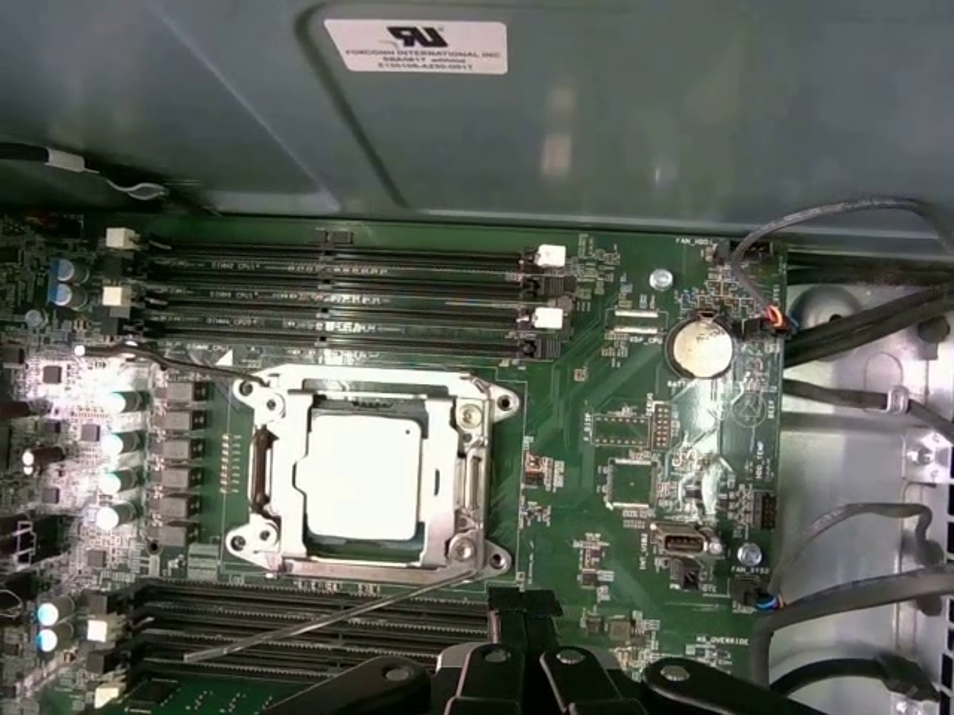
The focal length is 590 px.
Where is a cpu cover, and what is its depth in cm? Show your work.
Position in the image: (474, 477)
Edge pixels: (247, 468), (487, 480)
Apparent size = sqrt((487 - 247)^2 + (480 - 468)^2) = 240 px
True size ≈ 8.4 cm
Distance = focal length * true size / apparent size = 590 * 8.4 / 240 = 20.6 cm
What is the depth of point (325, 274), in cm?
21.3
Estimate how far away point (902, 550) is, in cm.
21.5
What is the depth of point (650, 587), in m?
0.206
